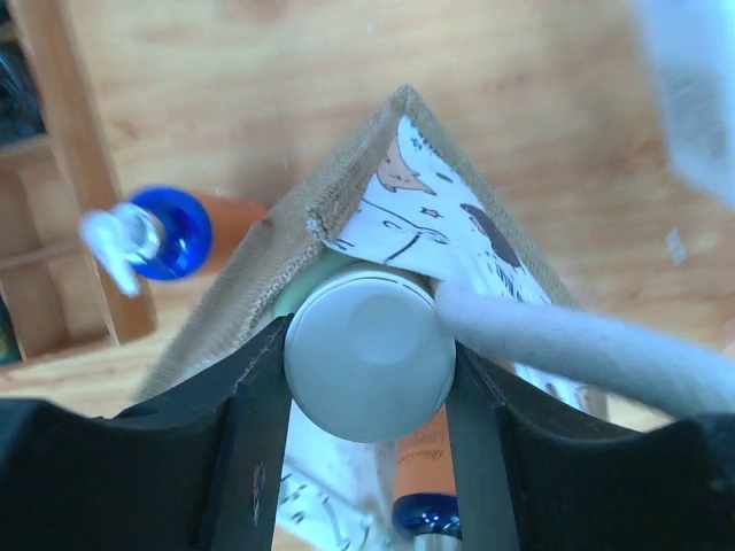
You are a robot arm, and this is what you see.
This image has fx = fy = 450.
How much is the width of the cream cap?
a. 2 cm b. 5 cm c. 3 cm
b
